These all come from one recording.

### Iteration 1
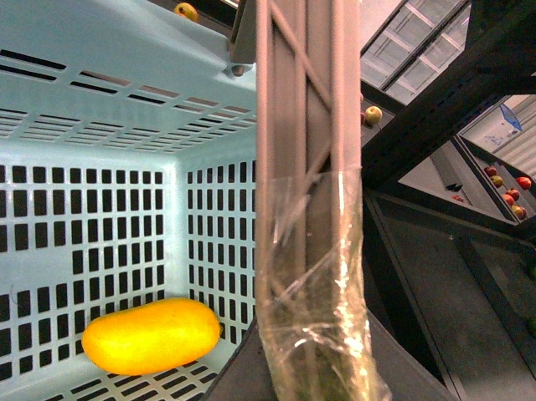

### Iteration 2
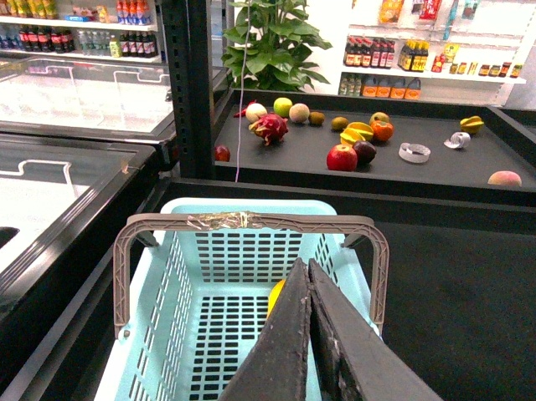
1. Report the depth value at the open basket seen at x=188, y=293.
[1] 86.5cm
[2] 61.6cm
[2] 61.6cm
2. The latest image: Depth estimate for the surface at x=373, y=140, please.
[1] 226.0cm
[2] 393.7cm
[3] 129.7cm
[3] 129.7cm
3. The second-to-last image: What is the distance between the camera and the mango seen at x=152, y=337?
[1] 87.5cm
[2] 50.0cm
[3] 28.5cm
[3] 28.5cm
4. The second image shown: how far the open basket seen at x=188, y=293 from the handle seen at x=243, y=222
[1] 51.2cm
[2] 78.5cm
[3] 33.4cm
[3] 33.4cm
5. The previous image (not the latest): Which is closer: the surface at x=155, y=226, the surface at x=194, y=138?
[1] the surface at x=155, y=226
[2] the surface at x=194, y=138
[2] the surface at x=194, y=138
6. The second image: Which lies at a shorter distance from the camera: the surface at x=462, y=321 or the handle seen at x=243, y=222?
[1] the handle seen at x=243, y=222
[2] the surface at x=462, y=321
[1] the handle seen at x=243, y=222
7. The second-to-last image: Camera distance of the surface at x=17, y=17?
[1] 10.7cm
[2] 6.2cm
[1] 10.7cm
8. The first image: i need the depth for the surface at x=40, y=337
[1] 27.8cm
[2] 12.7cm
[1] 27.8cm
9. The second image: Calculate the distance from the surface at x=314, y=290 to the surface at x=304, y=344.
1.8cm
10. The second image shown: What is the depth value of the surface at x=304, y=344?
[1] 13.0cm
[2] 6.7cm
[2] 6.7cm
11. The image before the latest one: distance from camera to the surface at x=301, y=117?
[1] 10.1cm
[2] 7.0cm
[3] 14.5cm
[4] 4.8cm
[2] 7.0cm
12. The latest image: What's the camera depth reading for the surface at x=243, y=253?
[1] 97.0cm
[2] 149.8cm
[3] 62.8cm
[3] 62.8cm
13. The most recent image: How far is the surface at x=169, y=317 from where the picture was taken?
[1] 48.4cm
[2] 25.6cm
[1] 48.4cm
